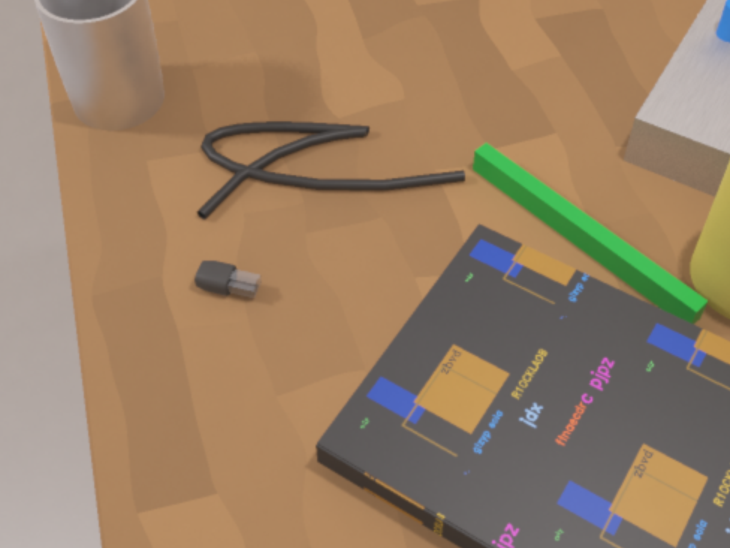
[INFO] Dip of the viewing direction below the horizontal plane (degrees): 53
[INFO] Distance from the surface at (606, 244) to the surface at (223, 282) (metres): 0.211
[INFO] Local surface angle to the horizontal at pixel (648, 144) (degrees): 90
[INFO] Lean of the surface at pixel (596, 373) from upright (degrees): 90
